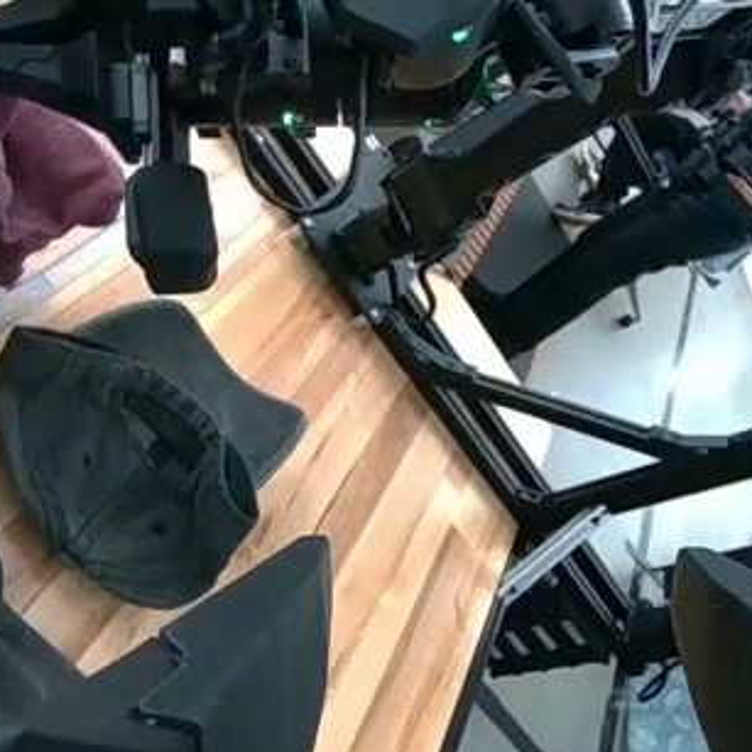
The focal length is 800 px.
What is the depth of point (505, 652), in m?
1.088
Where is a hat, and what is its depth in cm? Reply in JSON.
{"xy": [145, 442], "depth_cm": 56.2}
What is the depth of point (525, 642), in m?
1.069
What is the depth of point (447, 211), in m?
0.703
